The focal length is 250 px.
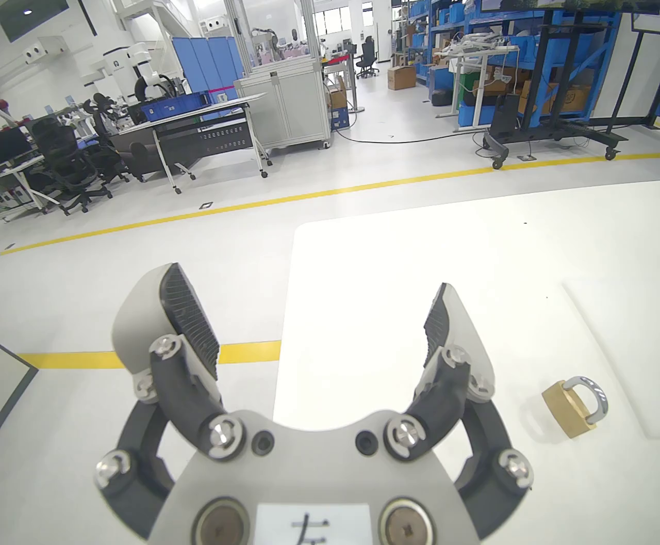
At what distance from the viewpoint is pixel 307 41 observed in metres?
2.460

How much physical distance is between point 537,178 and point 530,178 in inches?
1.88

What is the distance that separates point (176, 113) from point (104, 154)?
2.194m

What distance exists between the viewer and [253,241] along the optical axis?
190.4 cm

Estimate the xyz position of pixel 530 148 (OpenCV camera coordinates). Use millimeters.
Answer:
(1950, -1149, 2151)

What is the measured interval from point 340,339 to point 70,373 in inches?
74.22

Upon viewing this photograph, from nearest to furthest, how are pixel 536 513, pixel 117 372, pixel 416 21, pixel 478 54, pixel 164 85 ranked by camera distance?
pixel 536 513
pixel 117 372
pixel 478 54
pixel 164 85
pixel 416 21

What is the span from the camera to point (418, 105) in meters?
3.913

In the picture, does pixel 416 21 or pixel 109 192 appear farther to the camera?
pixel 416 21

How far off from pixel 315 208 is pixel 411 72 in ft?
17.186

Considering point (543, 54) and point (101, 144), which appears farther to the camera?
point (101, 144)

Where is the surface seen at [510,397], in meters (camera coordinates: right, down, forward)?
(0.196, 0.128, 0.242)

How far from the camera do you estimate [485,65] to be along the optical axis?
2.246m

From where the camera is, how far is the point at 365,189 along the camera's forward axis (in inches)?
85.10

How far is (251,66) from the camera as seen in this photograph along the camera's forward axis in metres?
2.665

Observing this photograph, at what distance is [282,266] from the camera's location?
163.9cm

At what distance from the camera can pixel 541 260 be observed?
35.5cm

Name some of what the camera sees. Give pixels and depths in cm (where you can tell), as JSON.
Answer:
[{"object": "steel shackle", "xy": [592, 394]}, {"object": "brass padlock", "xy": [567, 413], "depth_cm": 20.6}]
